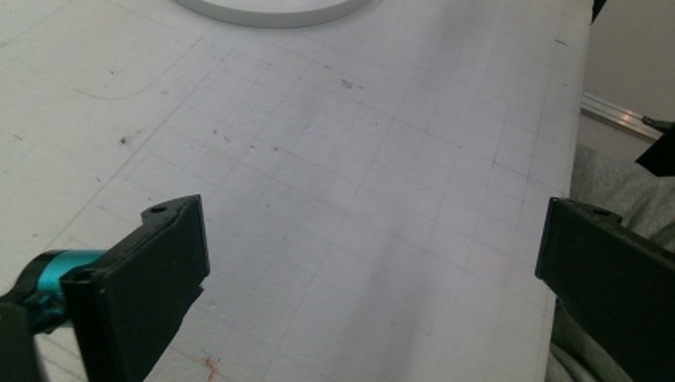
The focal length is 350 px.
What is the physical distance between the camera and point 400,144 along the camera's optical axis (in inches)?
8.82

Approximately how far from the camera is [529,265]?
194 millimetres

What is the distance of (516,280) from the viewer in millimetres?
189

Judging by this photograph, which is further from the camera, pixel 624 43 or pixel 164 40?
pixel 624 43

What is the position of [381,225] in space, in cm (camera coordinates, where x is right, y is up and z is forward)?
(2.5, -1.9, 19.6)

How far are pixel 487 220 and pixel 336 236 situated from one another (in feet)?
0.300

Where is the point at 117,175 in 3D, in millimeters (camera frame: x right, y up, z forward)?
(-124, 9, 192)

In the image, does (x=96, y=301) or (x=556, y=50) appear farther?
(x=556, y=50)

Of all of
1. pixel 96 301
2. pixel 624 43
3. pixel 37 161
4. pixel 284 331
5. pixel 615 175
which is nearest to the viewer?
pixel 96 301

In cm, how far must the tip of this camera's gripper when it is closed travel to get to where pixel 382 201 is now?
9.1

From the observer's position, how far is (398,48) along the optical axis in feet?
0.879

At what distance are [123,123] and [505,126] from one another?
25.0 centimetres

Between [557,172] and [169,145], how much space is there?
0.813 ft

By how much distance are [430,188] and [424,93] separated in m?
0.079

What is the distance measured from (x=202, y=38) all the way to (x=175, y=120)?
7.6 cm

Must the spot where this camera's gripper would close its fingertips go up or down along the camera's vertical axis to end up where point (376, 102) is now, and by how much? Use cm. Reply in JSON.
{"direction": "up", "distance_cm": 6.9}

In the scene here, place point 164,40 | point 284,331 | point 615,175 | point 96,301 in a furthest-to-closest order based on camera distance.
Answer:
point 615,175 → point 164,40 → point 284,331 → point 96,301

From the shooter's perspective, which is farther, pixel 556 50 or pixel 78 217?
pixel 556 50

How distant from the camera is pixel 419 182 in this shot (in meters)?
0.212

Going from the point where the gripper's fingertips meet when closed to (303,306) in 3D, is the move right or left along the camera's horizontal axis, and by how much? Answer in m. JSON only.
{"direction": "left", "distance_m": 0.027}

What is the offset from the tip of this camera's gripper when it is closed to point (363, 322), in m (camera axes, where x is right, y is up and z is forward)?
(0.003, -0.057, 0.056)

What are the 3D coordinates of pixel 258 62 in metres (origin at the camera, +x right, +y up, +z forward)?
(-0.056, 0.091, 0.245)

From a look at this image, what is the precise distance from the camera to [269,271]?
17.7cm

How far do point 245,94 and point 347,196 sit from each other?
0.324 ft

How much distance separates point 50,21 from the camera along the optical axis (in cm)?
24.2

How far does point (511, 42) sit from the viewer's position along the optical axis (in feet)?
0.941

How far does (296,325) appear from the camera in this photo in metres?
0.166
